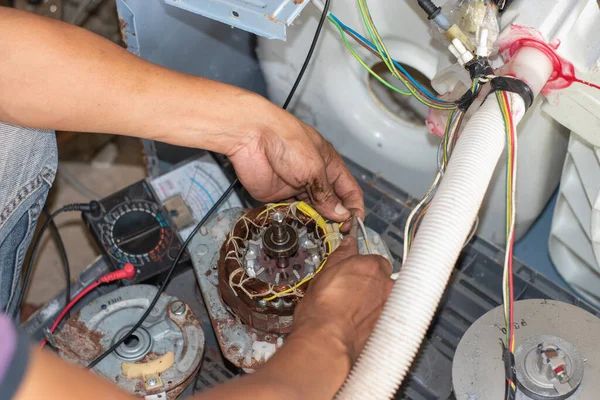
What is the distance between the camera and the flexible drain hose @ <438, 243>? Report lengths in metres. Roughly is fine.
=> 1.0
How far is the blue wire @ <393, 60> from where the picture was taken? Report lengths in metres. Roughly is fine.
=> 1.3
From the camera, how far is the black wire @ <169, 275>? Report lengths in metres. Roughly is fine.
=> 1.3
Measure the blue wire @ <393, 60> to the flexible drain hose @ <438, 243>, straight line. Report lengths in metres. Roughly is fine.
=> 0.4
